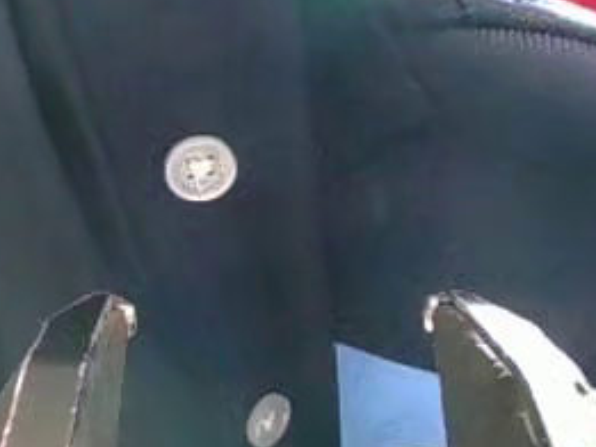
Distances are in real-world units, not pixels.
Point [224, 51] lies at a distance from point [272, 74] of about 8 mm.
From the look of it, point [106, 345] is 95 mm from the camera.
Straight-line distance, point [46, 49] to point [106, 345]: 58 mm.
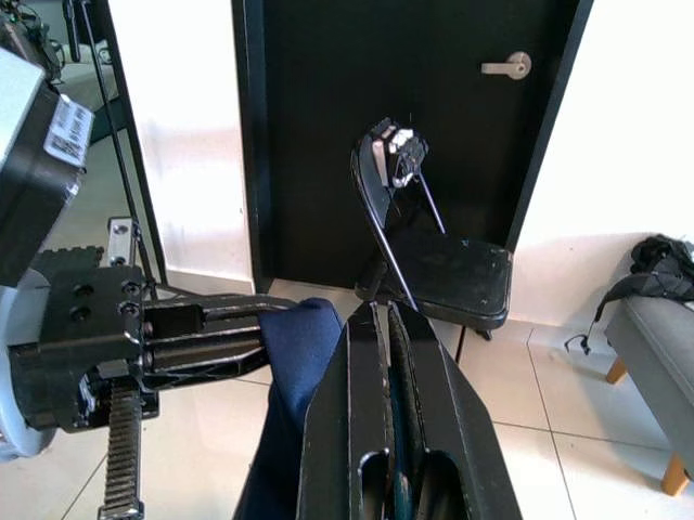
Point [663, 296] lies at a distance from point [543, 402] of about 399 mm.
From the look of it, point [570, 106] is 1039 mm from the camera.
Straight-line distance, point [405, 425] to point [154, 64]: 1293 mm.
